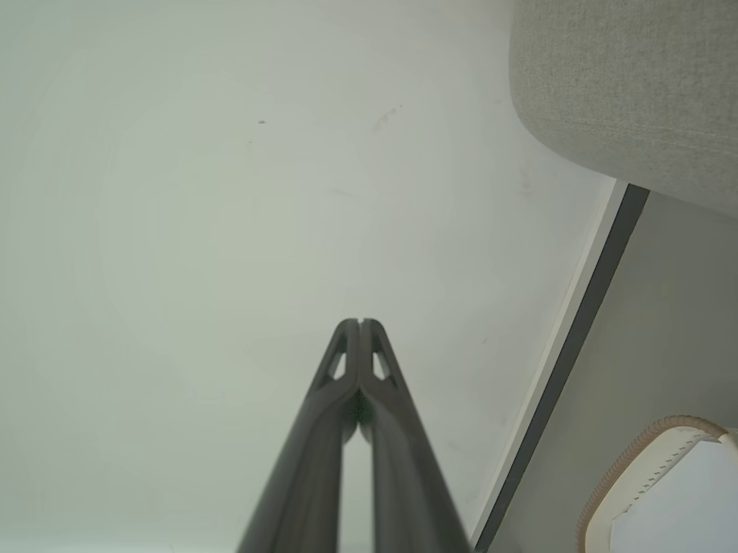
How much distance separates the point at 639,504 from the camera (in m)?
0.411

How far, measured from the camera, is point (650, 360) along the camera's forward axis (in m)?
0.561

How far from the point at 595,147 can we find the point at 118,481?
1.014 meters

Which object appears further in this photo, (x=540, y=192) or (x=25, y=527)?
(x=25, y=527)

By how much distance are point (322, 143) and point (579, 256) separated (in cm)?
44.6

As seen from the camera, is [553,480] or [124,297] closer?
[124,297]

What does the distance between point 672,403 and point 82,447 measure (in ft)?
3.474

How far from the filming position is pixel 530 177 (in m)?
0.563

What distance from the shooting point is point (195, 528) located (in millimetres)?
830

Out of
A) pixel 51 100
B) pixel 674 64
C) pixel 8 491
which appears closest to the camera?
pixel 674 64

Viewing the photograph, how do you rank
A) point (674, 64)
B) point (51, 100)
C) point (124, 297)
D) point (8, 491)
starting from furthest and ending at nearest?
point (8, 491)
point (124, 297)
point (51, 100)
point (674, 64)

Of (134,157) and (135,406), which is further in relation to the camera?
(135,406)

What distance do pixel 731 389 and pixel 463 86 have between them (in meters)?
0.514

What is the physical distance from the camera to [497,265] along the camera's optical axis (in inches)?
24.15

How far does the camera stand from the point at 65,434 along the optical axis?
69.6 cm

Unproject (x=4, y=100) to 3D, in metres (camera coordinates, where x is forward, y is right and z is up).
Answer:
(0.480, -0.485, 0.235)

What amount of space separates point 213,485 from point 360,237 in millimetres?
647

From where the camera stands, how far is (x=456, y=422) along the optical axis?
74.1 centimetres

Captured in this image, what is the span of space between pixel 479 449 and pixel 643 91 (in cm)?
74.5

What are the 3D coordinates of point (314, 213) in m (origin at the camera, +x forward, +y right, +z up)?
(0.565, -0.084, 0.093)

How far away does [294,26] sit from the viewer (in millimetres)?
475

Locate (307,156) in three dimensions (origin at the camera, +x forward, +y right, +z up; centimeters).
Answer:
(53.4, -8.7, 16.8)

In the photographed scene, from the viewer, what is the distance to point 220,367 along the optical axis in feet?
2.171
